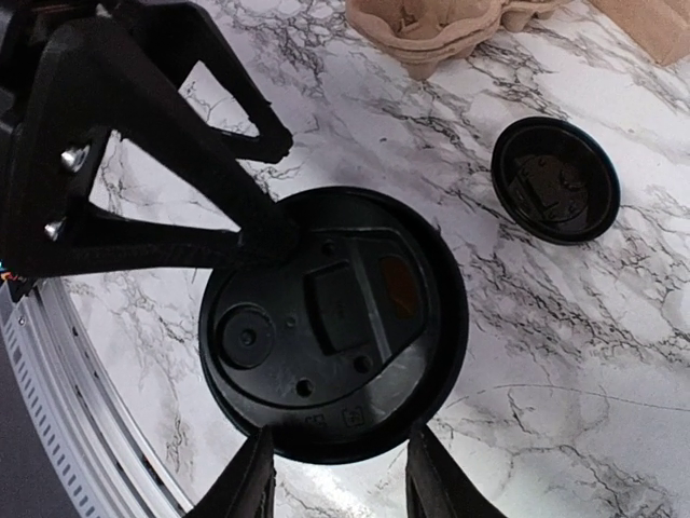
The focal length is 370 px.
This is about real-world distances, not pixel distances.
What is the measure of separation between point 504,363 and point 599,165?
0.470 ft

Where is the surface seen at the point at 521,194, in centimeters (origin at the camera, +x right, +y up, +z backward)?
(11.9, 3.9, -21.6)

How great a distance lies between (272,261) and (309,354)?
0.092 ft

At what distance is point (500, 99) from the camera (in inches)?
9.64

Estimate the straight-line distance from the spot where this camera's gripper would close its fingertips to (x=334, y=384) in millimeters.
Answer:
17

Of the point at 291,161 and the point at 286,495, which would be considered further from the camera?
the point at 291,161

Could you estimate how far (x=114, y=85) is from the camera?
2.22 inches

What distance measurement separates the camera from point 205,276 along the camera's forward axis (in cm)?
25.2

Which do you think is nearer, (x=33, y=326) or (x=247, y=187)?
(x=247, y=187)

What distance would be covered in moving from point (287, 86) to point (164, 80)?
247mm

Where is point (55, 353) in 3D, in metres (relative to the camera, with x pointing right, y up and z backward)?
(-0.260, -0.090, -0.269)

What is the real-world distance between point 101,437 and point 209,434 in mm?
111

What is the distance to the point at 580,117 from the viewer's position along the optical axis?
227 mm

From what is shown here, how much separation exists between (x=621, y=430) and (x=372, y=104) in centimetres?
28.5

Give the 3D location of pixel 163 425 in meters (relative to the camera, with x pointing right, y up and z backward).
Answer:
(-0.123, -0.120, -0.226)

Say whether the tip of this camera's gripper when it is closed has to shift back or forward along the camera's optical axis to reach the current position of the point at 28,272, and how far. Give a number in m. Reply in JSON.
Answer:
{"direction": "back", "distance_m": 0.020}

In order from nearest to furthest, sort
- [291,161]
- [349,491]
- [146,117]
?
[146,117] < [349,491] < [291,161]

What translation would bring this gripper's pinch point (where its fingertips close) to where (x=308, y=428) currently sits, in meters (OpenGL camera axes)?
(-0.009, 0.002, -0.006)

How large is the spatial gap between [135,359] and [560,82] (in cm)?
39.7

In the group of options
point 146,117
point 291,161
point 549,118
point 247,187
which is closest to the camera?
point 146,117

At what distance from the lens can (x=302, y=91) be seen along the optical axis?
0.286 meters

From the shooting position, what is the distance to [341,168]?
0.836 feet

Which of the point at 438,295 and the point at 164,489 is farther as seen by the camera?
the point at 164,489

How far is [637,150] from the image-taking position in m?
0.209

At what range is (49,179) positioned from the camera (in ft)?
0.211

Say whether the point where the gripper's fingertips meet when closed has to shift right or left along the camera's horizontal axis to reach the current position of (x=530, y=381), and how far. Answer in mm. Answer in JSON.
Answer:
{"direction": "right", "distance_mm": 112}

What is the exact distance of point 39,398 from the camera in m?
0.260
